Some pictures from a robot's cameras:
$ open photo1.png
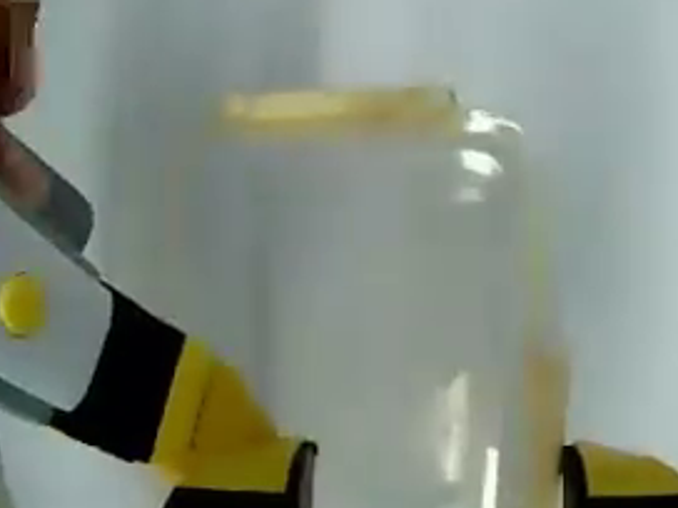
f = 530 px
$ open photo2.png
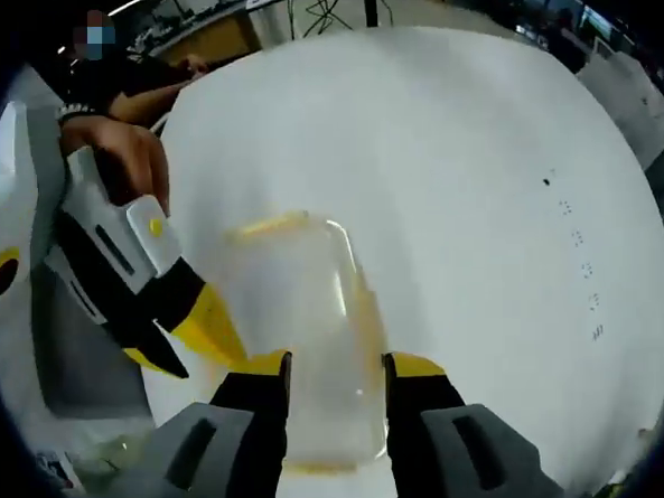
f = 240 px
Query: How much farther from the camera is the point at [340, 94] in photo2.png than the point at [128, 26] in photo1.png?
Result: 0.062 meters.
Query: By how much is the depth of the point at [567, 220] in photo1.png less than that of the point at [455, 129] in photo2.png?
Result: 0.071 meters.
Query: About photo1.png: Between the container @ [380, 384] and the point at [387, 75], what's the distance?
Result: Approx. 0.120 meters.
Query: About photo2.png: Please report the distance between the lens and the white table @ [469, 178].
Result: Approx. 0.223 meters.
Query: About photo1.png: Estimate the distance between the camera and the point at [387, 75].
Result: Approx. 0.194 meters.
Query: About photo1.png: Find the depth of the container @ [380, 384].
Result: Approx. 0.202 meters.
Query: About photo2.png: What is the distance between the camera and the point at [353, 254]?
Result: Approx. 0.216 meters.
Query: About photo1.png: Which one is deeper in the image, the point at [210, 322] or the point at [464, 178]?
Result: The point at [210, 322].
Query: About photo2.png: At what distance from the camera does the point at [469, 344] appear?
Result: Approx. 0.177 meters.
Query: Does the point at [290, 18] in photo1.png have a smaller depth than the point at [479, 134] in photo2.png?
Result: Yes.
